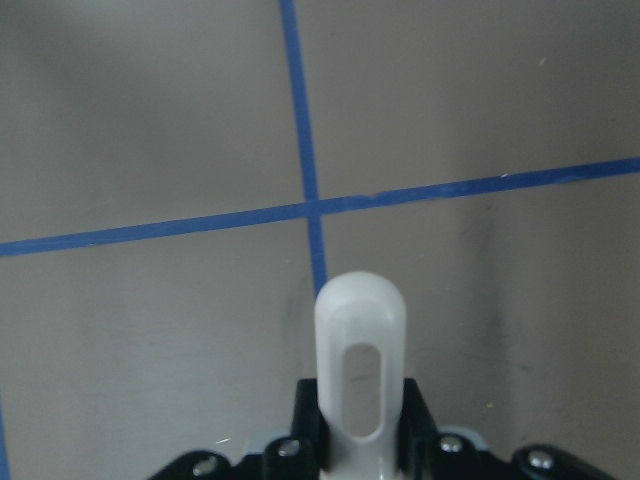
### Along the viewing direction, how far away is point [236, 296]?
Maybe 319 millimeters.

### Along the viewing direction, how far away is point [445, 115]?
Maybe 306 millimeters.

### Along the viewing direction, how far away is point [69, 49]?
Maybe 319 millimeters.

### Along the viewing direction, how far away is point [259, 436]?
Maybe 322 millimeters.

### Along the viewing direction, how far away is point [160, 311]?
Maybe 323 millimeters.

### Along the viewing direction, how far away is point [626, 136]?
Maybe 300 millimeters.

